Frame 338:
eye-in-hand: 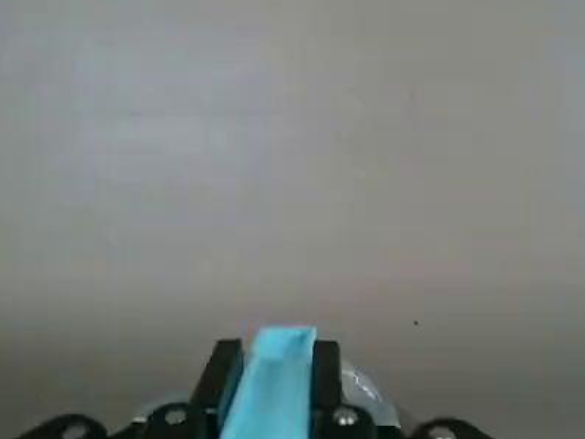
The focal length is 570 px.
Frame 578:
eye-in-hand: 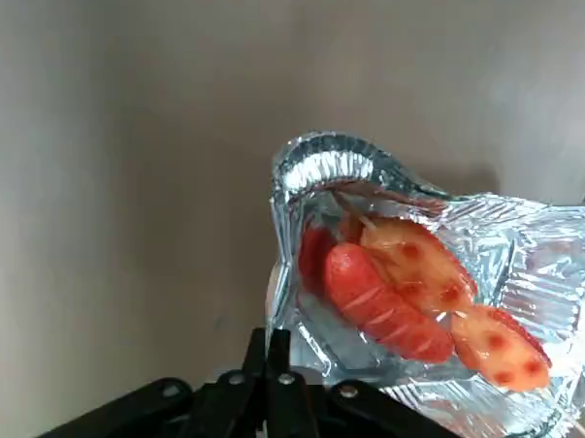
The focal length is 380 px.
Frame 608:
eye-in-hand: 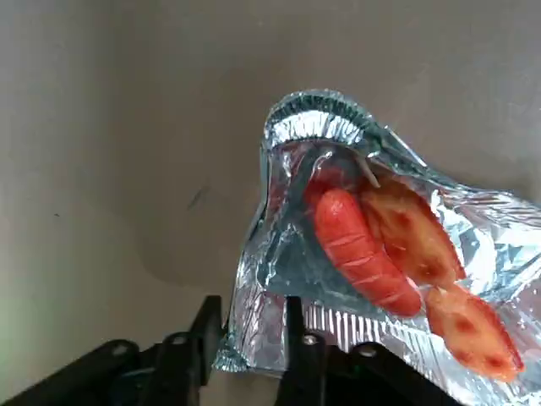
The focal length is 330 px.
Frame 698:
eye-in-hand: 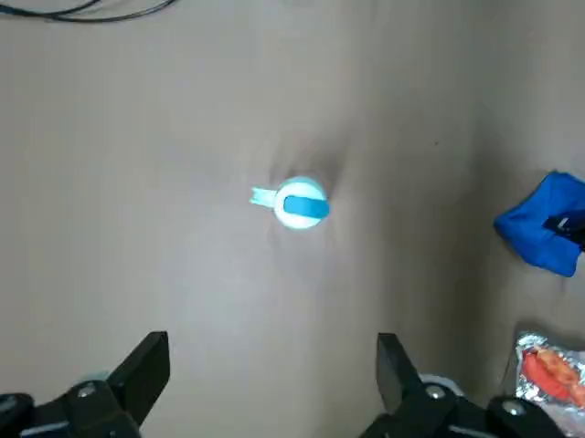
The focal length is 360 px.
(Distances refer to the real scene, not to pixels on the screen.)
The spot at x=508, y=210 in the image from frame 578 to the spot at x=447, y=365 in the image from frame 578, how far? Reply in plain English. That's roughly 0.084 m.
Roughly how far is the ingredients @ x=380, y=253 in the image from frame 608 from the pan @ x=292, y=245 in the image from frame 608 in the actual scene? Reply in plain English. I'd say 0.049 m.
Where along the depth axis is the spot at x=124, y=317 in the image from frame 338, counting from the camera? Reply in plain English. Looks like 0.469 m.
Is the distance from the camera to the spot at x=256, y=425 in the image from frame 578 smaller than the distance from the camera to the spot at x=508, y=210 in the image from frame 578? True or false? True
